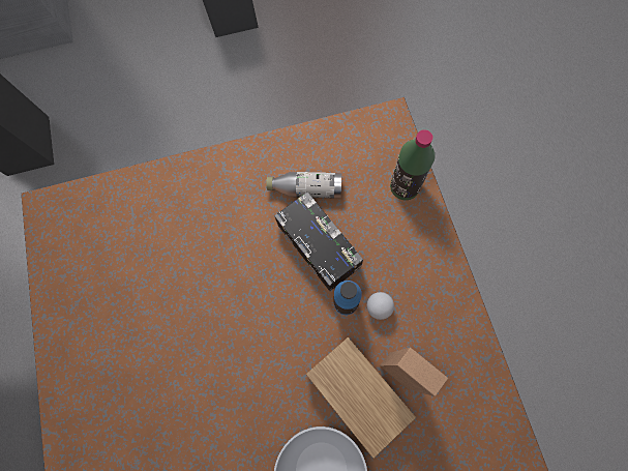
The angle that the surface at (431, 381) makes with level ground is 0 degrees.
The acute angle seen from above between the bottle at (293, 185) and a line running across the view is 3 degrees.
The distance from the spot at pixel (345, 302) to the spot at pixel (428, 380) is 0.217 m.
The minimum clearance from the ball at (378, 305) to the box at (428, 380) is 0.068 m.
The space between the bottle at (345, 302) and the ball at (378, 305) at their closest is 0.017 m.
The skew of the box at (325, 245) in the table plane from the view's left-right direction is 53 degrees.
